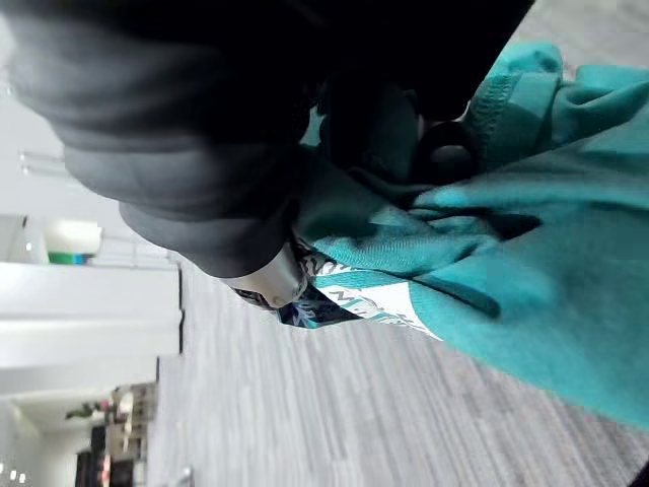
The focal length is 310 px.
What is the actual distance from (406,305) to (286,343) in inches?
56.96

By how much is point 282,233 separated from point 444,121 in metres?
0.047

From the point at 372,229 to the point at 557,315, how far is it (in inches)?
1.38

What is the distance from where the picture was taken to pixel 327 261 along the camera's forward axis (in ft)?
0.286

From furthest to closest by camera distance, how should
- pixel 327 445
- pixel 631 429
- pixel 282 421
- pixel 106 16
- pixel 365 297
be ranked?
pixel 282 421, pixel 327 445, pixel 631 429, pixel 365 297, pixel 106 16

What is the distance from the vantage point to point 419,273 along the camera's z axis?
0.066 meters

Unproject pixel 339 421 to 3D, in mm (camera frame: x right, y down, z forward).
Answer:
(80, 589, 1087)

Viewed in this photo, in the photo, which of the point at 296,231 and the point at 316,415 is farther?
the point at 316,415

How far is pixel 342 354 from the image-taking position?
1.098m

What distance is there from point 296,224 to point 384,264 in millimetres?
23

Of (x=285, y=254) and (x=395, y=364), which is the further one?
(x=395, y=364)

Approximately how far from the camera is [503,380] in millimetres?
647

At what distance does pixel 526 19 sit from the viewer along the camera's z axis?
65.0cm

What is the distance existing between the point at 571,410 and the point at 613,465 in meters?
0.093

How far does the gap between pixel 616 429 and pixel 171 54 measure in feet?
2.468

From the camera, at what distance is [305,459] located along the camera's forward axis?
1250 millimetres

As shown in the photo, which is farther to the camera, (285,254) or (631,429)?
(631,429)

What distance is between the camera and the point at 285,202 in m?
0.066

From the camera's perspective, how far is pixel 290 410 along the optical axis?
54.21 inches

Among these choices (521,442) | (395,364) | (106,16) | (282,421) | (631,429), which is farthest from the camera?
(282,421)

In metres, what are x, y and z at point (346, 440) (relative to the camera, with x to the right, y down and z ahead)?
(0.101, 0.633, 1.048)

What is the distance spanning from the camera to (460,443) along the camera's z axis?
0.712 m

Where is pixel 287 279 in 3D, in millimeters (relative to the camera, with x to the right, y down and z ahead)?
(-9, 7, 90)
